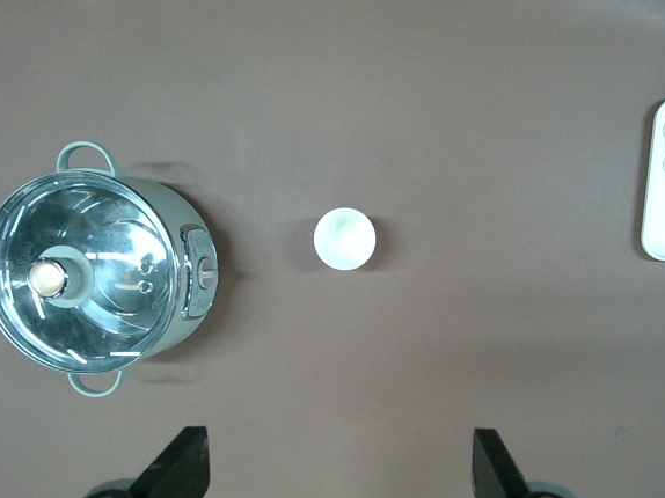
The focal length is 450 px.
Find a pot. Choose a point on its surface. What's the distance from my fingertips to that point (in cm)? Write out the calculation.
Where the fingertips would meet: at (340, 452), depth ≈ 16.4 cm
Pot: at (106, 261), depth ≈ 57.1 cm
Forward = object depth - fingertip depth = 57.1 - 16.4 = 40.7 cm
Right of the fingertips ≈ -32.6 cm
Down from the fingertips ≈ -9.0 cm
Distance = √(forward² + right² + down²) = √(40.7² + (-32.6)² + (-9.0)²) = 52.9 cm
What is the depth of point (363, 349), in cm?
65.5
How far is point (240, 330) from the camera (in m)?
0.661
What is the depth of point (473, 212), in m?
0.628
